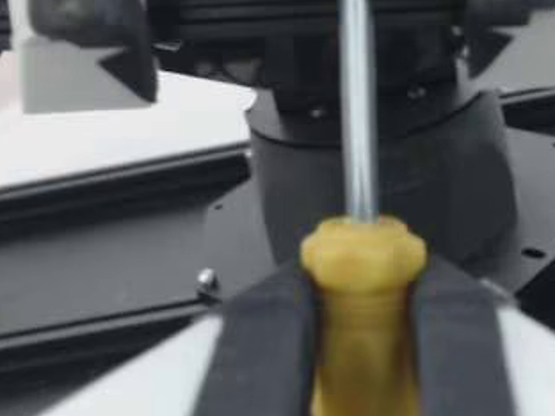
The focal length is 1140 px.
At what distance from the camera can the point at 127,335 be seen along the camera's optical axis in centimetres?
57.0

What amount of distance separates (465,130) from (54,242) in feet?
0.966

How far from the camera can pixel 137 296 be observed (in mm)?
627

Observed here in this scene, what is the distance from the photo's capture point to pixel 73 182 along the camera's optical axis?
2.432 feet

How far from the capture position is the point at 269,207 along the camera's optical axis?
0.543m

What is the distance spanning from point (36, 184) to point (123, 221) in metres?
0.074

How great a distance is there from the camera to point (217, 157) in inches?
28.83

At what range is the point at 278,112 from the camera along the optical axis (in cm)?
54.0

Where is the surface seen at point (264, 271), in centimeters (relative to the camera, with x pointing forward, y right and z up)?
(55.4, -0.6, -3.1)

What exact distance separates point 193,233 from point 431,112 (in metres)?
0.206

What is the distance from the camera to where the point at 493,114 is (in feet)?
1.795

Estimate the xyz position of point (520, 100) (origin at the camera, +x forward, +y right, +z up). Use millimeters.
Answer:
(716, 153, 68)

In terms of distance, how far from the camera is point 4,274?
0.684m

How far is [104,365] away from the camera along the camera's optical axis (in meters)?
0.571

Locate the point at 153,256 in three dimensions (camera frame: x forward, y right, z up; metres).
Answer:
(0.666, -0.072, -0.029)
